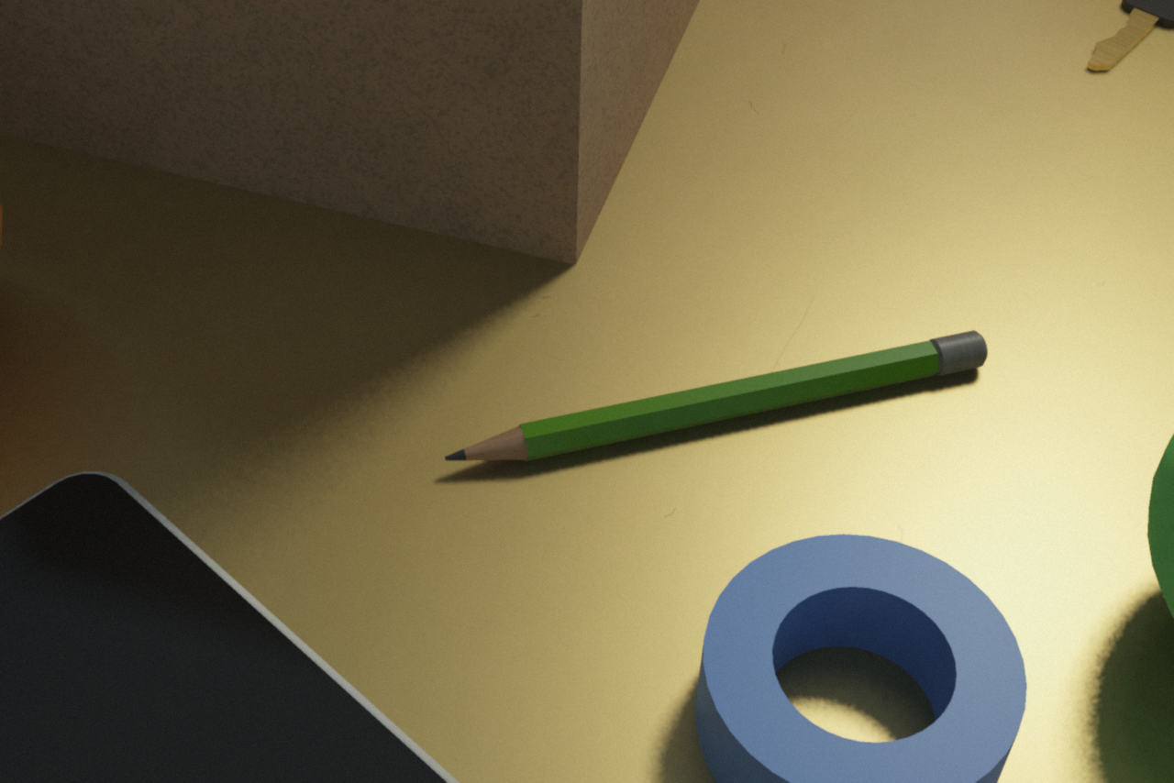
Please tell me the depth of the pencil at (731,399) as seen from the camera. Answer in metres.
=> around 0.338 metres
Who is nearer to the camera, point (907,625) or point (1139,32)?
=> point (907,625)
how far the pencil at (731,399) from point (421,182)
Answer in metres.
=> around 0.092 metres
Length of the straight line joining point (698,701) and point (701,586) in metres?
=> around 0.031 metres
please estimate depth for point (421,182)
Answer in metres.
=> around 0.372 metres
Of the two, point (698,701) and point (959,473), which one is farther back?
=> point (959,473)
